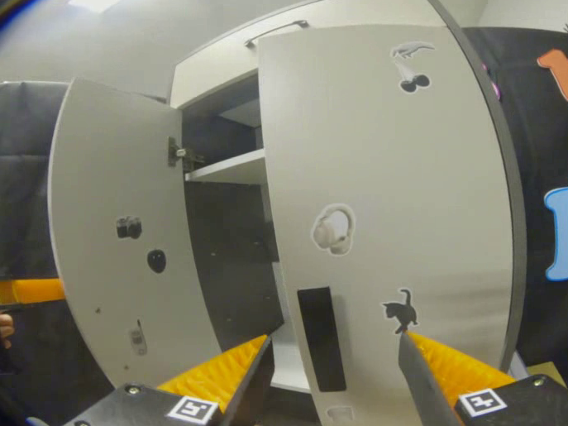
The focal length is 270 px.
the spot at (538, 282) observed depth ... 16.9 inches
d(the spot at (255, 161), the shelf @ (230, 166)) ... 1.9 inches
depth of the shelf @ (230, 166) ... 17.3 inches
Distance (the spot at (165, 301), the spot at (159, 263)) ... 2.8 inches
